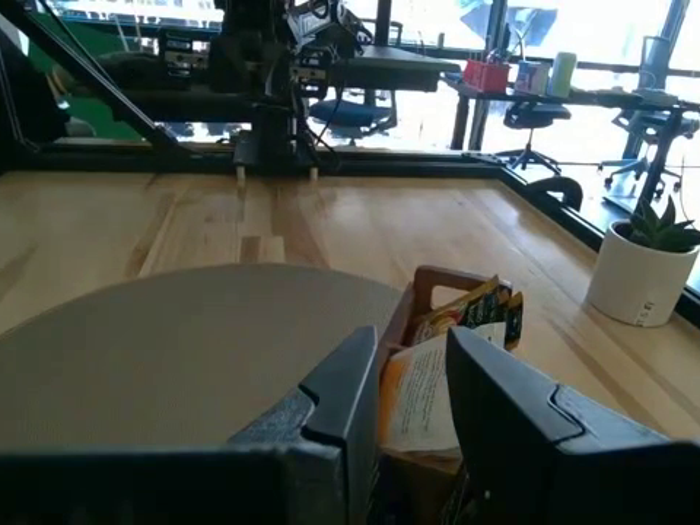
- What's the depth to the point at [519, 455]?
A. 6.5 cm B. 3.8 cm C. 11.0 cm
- A.
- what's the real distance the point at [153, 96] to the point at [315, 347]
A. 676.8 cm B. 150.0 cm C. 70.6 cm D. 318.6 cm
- C.
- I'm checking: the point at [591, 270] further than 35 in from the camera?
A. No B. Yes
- A.
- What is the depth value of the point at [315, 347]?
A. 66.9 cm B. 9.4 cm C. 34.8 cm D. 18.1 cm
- C.
